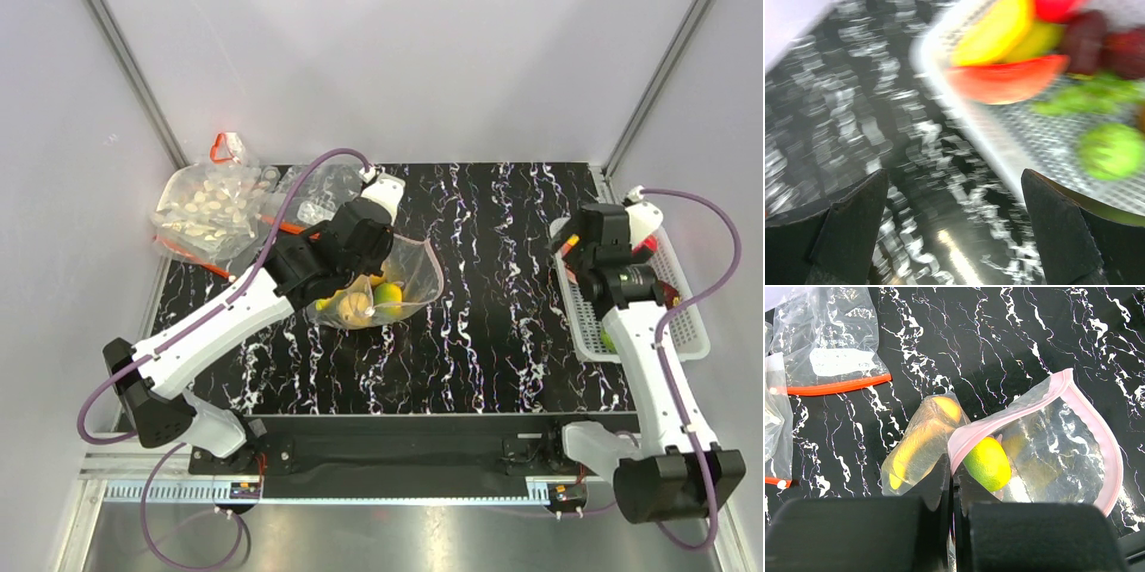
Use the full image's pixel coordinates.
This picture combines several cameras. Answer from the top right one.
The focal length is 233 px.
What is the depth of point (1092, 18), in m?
0.289
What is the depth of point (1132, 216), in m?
0.074
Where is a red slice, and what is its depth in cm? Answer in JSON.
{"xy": [1008, 77], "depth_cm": 32.1}
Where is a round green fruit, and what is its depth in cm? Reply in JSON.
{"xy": [1112, 151], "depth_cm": 26.5}
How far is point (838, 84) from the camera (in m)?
0.458
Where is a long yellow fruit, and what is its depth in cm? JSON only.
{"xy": [994, 29], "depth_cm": 30.4}
